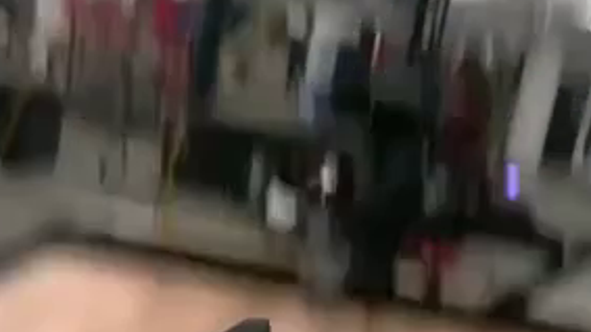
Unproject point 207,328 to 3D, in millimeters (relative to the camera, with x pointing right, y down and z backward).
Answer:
(-77, 146, -610)

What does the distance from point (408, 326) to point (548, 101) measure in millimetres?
3192

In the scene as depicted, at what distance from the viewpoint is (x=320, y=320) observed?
0.666 metres

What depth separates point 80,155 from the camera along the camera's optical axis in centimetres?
385.9

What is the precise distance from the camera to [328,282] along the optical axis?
749 mm

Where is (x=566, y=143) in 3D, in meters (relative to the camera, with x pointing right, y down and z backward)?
(1.480, -0.129, -3.550)

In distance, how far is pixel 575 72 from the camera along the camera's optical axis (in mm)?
3528

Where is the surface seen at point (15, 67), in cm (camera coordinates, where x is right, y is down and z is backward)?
(-144.6, -50.0, -385.2)

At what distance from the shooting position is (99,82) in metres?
3.869

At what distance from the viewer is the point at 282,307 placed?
683mm

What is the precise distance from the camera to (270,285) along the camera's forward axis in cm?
74.4

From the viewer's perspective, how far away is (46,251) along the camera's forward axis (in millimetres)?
745

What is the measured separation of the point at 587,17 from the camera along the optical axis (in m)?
3.497
